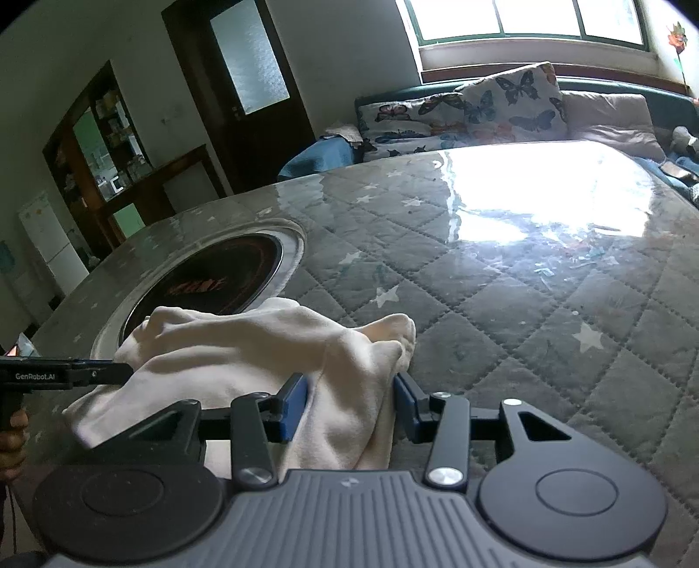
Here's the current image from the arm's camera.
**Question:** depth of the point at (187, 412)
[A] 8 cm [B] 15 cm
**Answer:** A

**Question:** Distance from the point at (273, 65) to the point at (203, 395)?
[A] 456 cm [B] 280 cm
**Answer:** B

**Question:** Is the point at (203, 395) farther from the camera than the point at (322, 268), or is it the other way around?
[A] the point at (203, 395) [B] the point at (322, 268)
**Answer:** B

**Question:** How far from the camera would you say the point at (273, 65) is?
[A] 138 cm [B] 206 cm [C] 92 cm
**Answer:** B

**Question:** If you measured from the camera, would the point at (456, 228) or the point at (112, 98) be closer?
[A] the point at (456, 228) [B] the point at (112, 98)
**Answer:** A

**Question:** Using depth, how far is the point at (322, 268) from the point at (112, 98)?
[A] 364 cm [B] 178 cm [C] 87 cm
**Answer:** A

